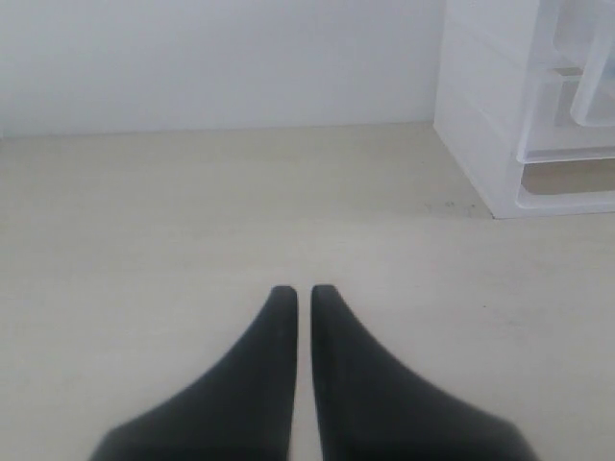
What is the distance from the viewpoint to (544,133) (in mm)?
427

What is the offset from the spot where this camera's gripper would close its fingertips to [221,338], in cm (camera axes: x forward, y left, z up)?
(23.5, 6.5, -6.5)

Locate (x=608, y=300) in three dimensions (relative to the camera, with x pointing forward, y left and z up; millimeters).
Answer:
(367, -233, -70)

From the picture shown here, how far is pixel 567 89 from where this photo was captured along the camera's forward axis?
1.309 feet

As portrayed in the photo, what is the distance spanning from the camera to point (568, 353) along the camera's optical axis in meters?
0.33

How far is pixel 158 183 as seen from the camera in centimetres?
55.8

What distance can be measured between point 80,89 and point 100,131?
6.1 centimetres

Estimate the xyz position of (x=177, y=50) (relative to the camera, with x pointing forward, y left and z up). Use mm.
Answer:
(623, 168, 208)

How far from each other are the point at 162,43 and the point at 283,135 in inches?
7.70

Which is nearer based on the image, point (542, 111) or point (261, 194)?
point (542, 111)

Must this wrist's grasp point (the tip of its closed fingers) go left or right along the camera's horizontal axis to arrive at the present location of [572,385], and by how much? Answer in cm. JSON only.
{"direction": "right", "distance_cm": 16.8}

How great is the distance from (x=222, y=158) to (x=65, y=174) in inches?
7.48

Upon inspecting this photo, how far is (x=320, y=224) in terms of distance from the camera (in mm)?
472

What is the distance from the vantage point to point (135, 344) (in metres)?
0.35

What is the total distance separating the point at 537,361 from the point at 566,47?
250mm

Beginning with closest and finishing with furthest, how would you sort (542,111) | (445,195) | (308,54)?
1. (542,111)
2. (445,195)
3. (308,54)

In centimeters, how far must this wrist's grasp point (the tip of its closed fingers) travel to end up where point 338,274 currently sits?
29.2

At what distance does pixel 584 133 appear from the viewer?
442 mm

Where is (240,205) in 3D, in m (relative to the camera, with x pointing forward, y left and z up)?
(0.509, 0.070, 0.004)

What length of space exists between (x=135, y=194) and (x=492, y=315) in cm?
39.1

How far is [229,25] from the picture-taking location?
60.5 cm

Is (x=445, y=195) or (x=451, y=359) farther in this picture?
(x=445, y=195)

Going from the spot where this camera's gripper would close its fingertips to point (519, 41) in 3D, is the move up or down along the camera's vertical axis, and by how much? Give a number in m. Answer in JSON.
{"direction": "up", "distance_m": 0.172}

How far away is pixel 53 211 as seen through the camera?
51.6cm

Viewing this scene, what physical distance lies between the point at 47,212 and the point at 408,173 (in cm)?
40.2

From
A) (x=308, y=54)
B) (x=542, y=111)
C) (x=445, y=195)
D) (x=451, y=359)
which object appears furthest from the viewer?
(x=308, y=54)

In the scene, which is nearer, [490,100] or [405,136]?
[490,100]
